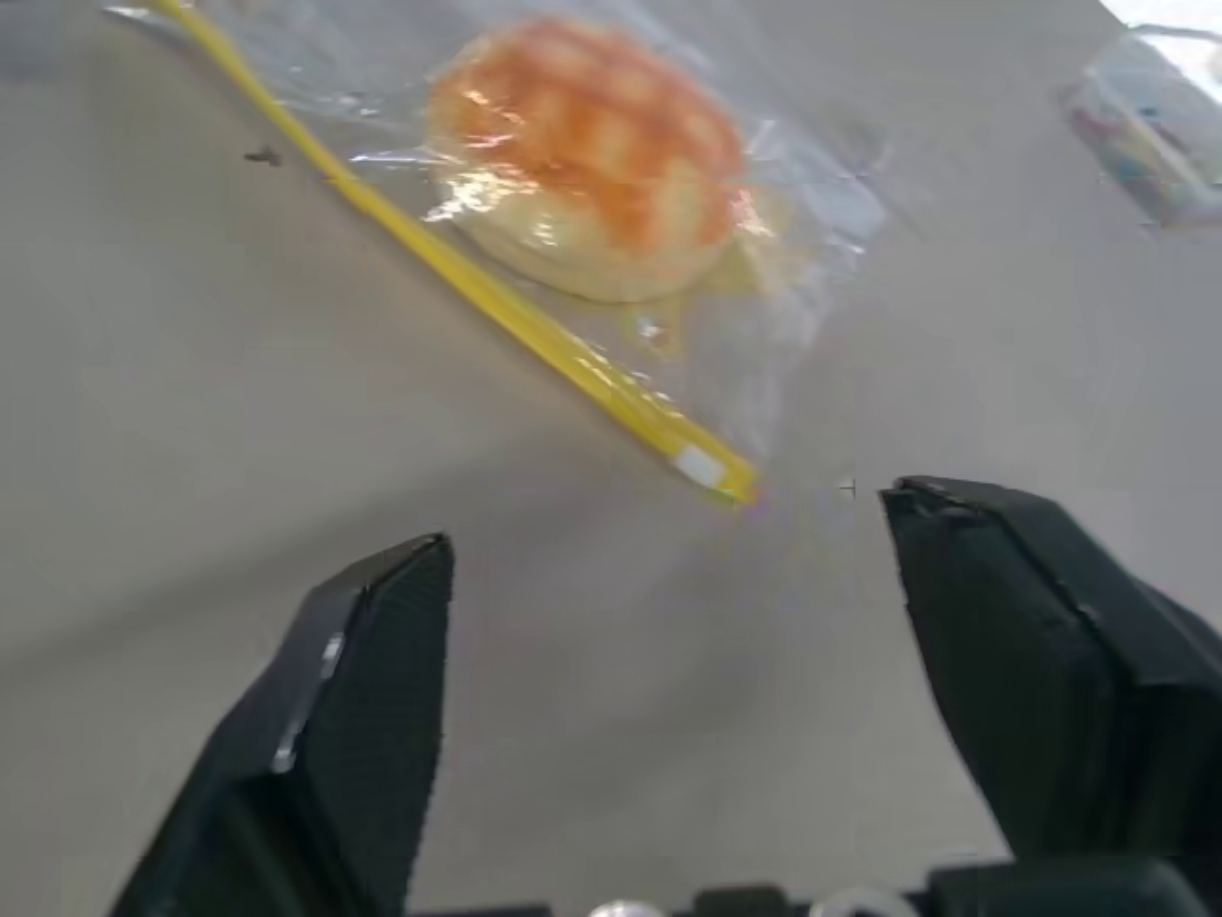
Input: If the fingers spread to 0.07 m, is the snack narrow enough for them? Return a boolean.
Output: false
Input: Relative to the yellow seal strip located at (694, 449), how far left/right, up/down and forward/back is the snack located at (587, 163), using the camera's directions? Roughly is fine.
Output: left: 0.03 m, then up: 0.07 m, then forward: 0.00 m
